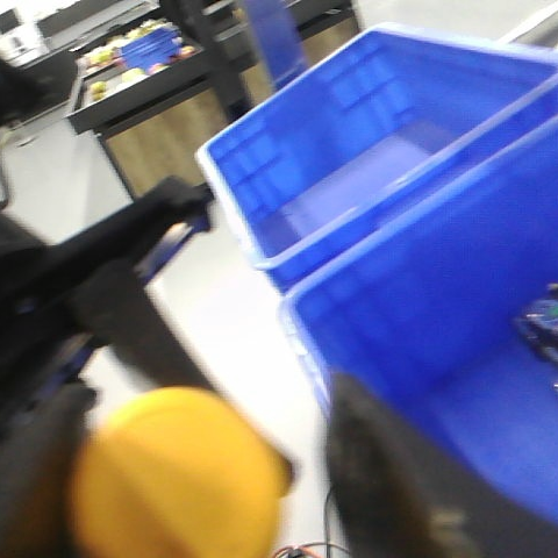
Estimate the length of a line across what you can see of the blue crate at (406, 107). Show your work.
True size ≈ 31.8 cm
Edge pixels: (230, 223), (502, 45)
Size in the image = √((502 − 230)² + (223 − 45)²) = 325 px
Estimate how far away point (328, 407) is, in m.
0.109
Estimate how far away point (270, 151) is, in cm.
87.7
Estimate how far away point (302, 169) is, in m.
0.896
